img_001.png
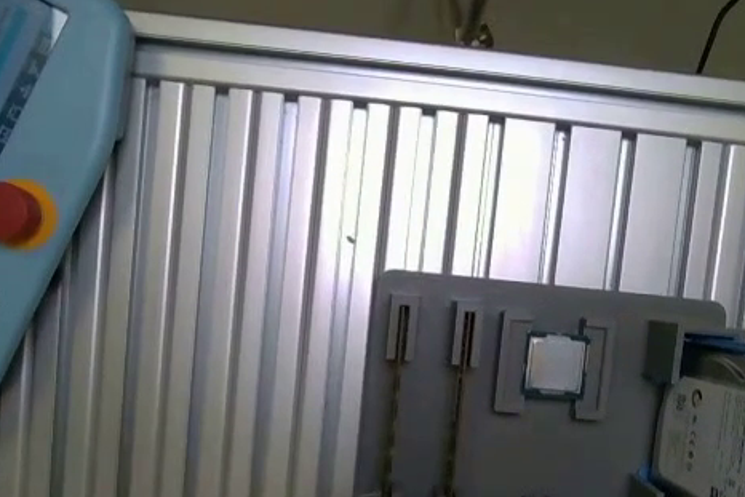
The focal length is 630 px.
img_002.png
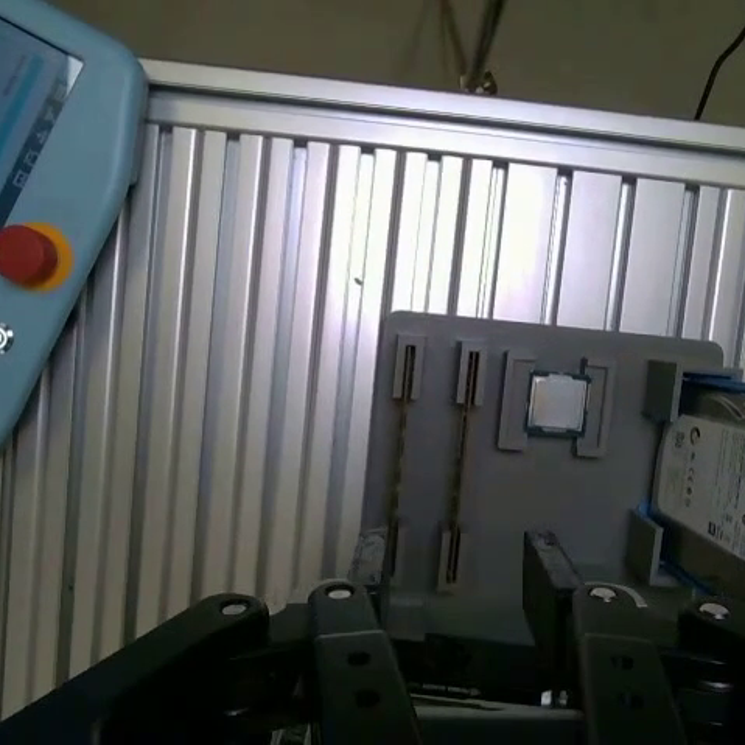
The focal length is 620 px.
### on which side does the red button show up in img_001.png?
Left.

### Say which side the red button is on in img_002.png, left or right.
Left.

